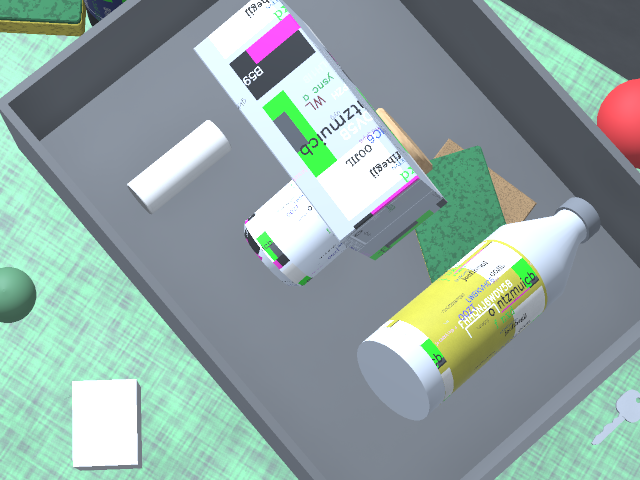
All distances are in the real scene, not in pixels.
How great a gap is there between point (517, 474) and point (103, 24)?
43.3 cm

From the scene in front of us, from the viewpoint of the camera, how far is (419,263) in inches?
43.95

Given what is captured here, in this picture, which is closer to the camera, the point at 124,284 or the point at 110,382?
the point at 110,382

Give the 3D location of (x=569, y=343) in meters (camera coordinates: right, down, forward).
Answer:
(0.183, 0.076, 1.111)

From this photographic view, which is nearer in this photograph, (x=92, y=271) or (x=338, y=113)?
(x=338, y=113)

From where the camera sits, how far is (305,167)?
3.051ft

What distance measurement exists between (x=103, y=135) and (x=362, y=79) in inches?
7.81

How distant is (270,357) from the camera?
1.096 meters

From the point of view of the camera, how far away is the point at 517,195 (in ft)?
3.626

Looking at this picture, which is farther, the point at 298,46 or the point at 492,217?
the point at 492,217

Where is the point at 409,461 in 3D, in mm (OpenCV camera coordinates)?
(64, 159, 1087)

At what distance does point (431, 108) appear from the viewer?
3.741ft

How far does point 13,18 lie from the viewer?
1.102 meters

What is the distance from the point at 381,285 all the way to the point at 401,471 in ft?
0.446

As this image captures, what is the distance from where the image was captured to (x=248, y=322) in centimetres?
110.0

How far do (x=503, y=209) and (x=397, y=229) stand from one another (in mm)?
149

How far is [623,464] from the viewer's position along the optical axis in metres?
1.099

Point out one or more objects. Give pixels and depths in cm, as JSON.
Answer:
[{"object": "cylinder", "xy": [179, 166], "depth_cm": 109.1}, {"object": "key", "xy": [625, 413], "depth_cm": 110.4}]
